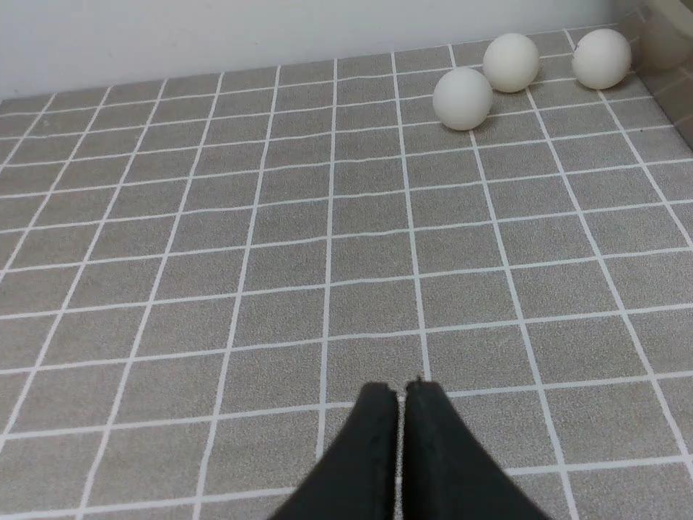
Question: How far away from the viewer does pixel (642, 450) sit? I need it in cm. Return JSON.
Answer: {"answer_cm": 25.0}

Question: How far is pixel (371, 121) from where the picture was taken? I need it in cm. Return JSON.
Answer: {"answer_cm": 46.9}

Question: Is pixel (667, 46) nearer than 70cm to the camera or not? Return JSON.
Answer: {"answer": true}

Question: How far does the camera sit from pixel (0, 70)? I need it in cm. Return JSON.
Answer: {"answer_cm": 57.4}

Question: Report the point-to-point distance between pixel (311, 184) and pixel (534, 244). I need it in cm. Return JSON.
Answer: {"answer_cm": 14.8}

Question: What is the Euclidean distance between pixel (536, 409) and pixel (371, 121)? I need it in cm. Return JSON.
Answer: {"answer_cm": 26.4}

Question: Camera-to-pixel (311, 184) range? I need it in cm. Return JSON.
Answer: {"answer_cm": 41.9}

